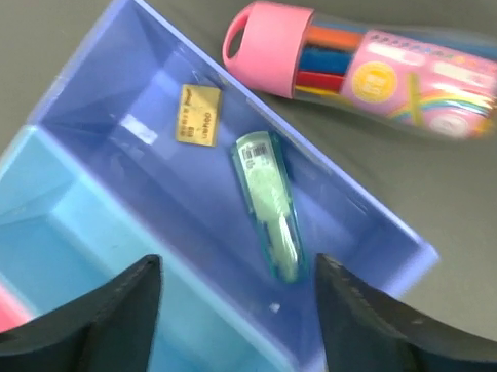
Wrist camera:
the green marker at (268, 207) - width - 2.4 centimetres
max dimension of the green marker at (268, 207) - 8.6 centimetres
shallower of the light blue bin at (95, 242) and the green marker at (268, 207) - the green marker
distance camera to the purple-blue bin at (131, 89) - 22.8 centimetres
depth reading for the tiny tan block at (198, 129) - 22.4 centimetres
